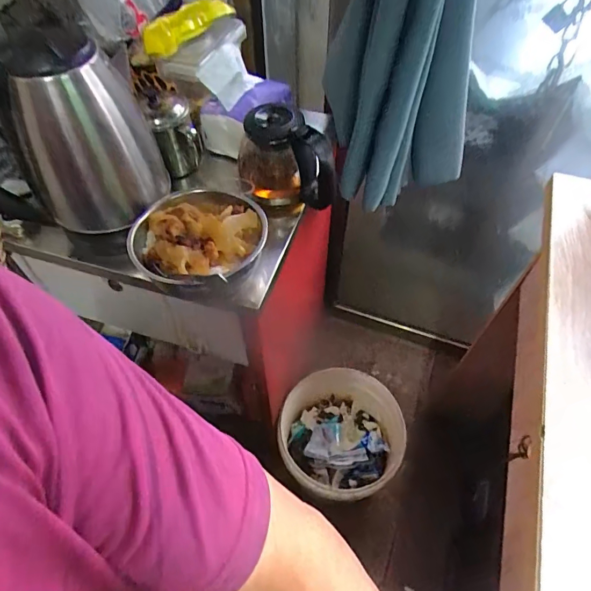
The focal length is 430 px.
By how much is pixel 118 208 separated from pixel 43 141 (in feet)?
0.358

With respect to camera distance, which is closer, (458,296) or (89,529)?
(89,529)

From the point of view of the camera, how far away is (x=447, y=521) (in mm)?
935

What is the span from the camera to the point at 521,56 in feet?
3.591

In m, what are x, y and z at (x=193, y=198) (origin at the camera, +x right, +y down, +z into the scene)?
(-0.133, -0.126, 0.553)

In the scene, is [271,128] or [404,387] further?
[404,387]

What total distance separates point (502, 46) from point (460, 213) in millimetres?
443

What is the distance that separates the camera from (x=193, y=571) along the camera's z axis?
22.2 cm

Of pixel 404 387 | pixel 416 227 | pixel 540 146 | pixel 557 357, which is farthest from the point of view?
pixel 416 227

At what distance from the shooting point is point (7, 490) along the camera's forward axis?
0.163 metres

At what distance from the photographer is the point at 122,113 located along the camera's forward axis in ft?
1.629

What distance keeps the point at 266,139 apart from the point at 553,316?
0.393 metres

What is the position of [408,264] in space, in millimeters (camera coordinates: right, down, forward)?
(390, -107, 1473)

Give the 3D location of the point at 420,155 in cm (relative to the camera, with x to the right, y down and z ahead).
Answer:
(18.3, -20.5, 62.2)

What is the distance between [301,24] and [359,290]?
0.925m

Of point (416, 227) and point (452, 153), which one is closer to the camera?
point (452, 153)

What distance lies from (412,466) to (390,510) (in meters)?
0.117

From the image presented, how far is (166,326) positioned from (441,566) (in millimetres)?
783

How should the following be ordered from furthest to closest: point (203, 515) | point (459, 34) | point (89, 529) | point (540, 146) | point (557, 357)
point (540, 146) → point (459, 34) → point (557, 357) → point (203, 515) → point (89, 529)

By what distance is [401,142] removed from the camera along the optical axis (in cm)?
58.6

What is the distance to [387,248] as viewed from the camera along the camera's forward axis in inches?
57.15

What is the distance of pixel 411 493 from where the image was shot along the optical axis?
1004 millimetres

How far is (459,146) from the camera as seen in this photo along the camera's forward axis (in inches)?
24.61
